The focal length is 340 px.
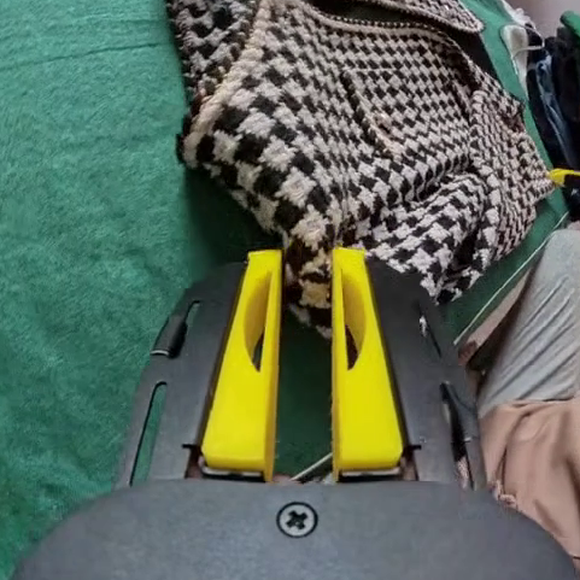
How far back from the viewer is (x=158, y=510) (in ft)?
0.168

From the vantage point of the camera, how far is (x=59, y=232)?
195mm

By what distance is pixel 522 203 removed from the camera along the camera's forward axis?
441 mm

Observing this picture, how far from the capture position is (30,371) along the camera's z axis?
178 mm

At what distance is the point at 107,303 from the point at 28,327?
57 mm

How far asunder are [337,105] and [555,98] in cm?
82.2

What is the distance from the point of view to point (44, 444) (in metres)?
0.175

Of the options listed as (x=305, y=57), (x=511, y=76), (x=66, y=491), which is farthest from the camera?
(x=511, y=76)

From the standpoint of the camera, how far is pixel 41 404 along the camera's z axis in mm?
179

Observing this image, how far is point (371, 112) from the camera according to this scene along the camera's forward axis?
0.340m

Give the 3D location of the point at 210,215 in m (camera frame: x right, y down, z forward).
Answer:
(-0.060, -0.055, 0.244)

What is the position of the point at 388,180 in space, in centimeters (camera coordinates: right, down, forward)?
(9.3, -10.3, 30.1)

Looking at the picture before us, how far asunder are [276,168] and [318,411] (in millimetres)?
194

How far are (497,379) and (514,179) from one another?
0.409 m

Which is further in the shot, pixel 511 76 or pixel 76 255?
pixel 511 76

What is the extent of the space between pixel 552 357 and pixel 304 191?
64.3 cm

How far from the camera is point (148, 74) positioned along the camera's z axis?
228 millimetres

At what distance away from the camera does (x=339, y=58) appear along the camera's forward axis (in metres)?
0.311

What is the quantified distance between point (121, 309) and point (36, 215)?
0.285 feet

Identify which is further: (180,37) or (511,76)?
(511,76)

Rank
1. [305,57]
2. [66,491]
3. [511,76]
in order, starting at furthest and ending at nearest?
1. [511,76]
2. [305,57]
3. [66,491]

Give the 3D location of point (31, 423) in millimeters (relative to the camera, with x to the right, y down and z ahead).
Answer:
(-165, 89, 173)
